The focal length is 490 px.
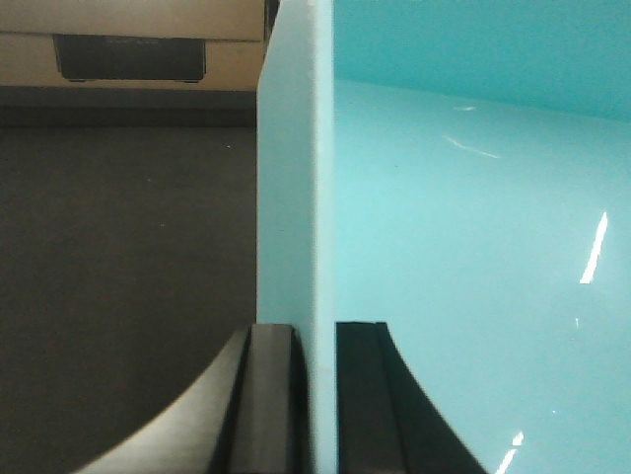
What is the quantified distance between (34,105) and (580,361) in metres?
0.870

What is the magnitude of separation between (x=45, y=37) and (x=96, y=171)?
0.769ft

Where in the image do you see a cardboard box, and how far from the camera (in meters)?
[129, 40], 0.920 meters

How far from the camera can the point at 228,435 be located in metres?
0.078

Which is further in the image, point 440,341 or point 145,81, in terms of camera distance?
point 145,81

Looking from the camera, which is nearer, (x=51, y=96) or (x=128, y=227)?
(x=128, y=227)

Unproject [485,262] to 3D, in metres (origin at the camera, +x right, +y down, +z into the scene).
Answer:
(0.084, 0.021, 0.226)

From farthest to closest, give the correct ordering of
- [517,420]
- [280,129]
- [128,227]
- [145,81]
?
[145,81]
[128,227]
[517,420]
[280,129]

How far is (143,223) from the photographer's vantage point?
70.5 cm

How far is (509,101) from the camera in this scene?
0.256 meters

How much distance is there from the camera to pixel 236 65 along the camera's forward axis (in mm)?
906

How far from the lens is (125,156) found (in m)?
0.836

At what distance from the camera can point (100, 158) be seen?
2.700 feet

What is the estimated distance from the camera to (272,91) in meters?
0.196

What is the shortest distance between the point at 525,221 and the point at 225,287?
0.443 metres

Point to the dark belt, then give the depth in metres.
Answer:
[119, 257], 0.640 metres

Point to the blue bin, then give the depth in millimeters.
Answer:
(473, 248), 226 millimeters

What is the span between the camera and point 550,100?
0.257m

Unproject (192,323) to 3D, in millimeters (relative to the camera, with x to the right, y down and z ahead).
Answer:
(-132, 127, 582)

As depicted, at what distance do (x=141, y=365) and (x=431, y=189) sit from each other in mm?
428
